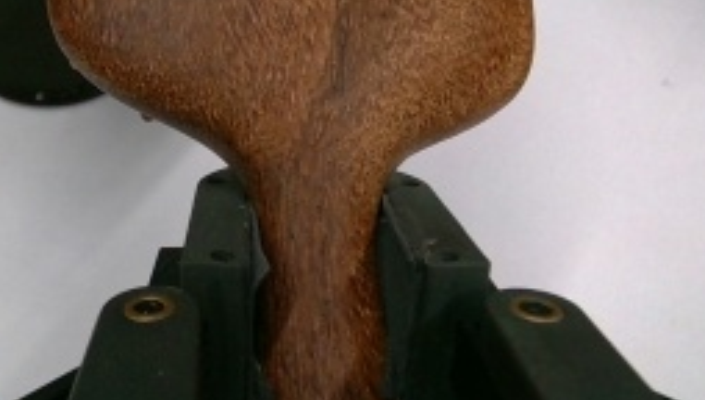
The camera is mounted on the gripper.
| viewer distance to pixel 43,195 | 21 cm |
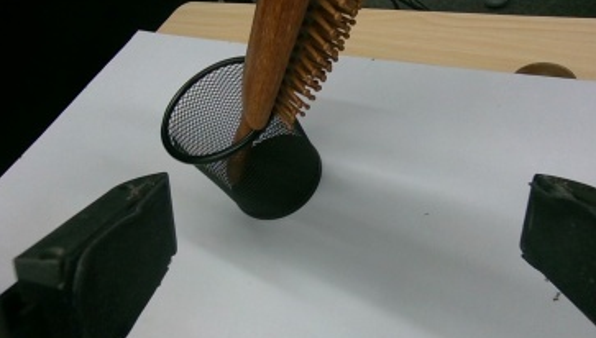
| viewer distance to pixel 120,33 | 122 cm |
